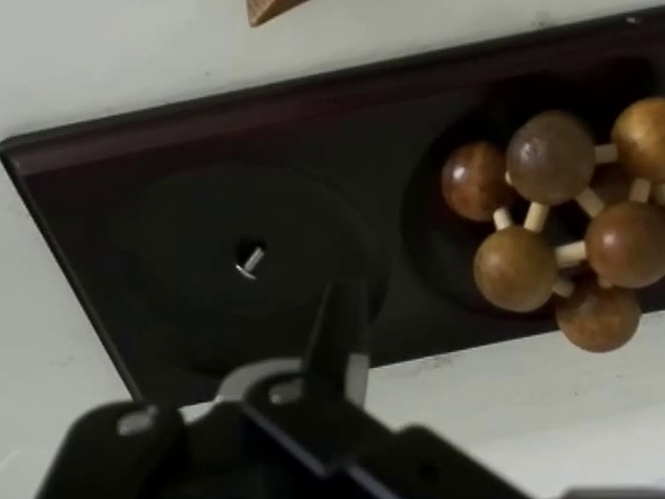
Give me the depth of the spot at (362, 227). Give it in inches. Roughly is fine.
Answer:
The distance from the camera to the spot at (362, 227) is 10 in.
Distance of the spot at (388, 108) relative to the spot at (620, 291) (inches)? Roughly is fine.
Answer:
The straight-line distance between the spot at (620, 291) and the spot at (388, 108) is 3 in.
For the spot at (650, 338) and the spot at (388, 108), how much farther from the camera is the first (inches)? Roughly is fine.
Answer:
Taking the spot at (388, 108) as the reference, the spot at (650, 338) is farther away by 3 in.
What distance is the spot at (370, 153) from the camera at (inches)? Roughly is fine.
Answer:
The distance between the lens and the spot at (370, 153) is 10 in.
From where this photo was taken, how far away is the spot at (248, 319) (inches)? Roughly is fine.
Answer:
The distance from the camera to the spot at (248, 319) is 11 in.
How far from the spot at (650, 338) is the spot at (248, 319) (inches)? Roughly is fine.
Answer:
A string stretched from the spot at (248, 319) to the spot at (650, 338) would measure 6 in.
Could you work out the distance between the spot at (91, 324) and the spot at (370, 153) (inches)? Roughly is fine.
Answer:
The estimated distance from the spot at (370, 153) to the spot at (91, 324) is 4 in.
